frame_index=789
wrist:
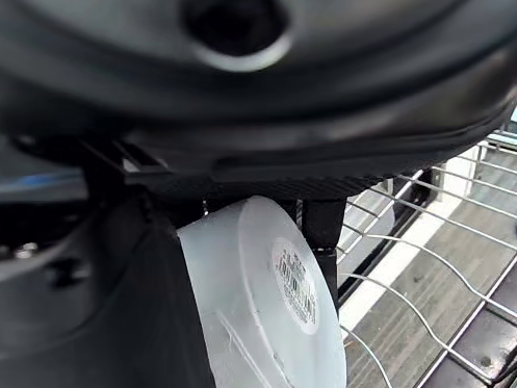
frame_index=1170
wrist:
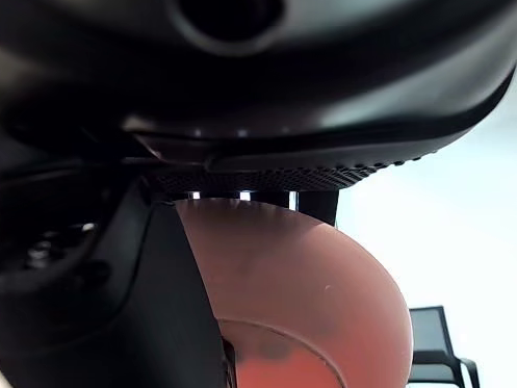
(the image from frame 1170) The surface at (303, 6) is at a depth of 0.05 m.
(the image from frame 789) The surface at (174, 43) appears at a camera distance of 0.05 m.
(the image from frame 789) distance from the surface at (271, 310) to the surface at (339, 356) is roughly 0.05 m
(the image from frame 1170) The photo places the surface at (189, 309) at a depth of 0.07 m.
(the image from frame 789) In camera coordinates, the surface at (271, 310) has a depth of 0.08 m.
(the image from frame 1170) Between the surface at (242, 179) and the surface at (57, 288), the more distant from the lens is the surface at (242, 179).
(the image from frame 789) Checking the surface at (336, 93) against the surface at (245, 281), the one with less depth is the surface at (336, 93).
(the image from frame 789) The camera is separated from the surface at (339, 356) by 0.11 m.
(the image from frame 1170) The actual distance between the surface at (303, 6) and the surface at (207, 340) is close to 0.07 m.
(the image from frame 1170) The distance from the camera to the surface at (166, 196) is 0.07 m.
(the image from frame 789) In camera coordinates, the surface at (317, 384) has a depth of 0.09 m.
